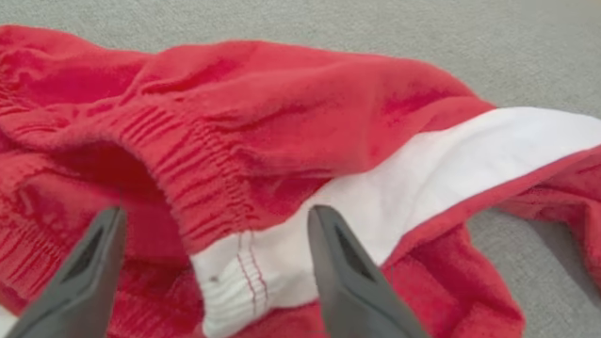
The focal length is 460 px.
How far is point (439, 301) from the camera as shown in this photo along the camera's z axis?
0.172 metres

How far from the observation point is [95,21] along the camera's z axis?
0.259 metres

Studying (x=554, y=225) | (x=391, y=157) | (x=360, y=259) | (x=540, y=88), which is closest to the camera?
(x=360, y=259)

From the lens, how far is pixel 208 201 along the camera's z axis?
0.108 m

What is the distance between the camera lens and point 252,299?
0.364ft

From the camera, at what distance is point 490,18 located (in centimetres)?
39.5

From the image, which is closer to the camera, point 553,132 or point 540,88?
point 553,132

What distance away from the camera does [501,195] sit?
17.6 centimetres

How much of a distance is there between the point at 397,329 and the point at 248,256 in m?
0.046

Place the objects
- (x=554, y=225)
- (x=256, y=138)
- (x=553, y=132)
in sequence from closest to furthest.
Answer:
(x=256, y=138), (x=553, y=132), (x=554, y=225)

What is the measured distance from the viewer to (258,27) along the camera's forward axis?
0.293 meters

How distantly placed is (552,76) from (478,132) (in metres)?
0.198

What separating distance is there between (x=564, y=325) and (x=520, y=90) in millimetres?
161

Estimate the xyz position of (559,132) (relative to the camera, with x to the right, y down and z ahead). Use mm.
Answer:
(95, -14, 194)

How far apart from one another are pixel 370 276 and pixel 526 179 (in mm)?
116

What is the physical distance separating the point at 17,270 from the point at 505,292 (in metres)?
0.153

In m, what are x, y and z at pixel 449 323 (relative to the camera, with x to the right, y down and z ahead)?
(0.049, 0.052, 0.168)

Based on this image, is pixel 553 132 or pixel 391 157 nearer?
pixel 391 157

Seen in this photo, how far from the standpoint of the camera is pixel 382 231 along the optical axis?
0.504 ft

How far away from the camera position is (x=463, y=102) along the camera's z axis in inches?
7.36

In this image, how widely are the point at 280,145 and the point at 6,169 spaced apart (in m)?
0.082

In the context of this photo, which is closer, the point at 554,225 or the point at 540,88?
the point at 554,225

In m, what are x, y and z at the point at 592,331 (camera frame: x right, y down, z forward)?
(0.114, 0.065, 0.204)
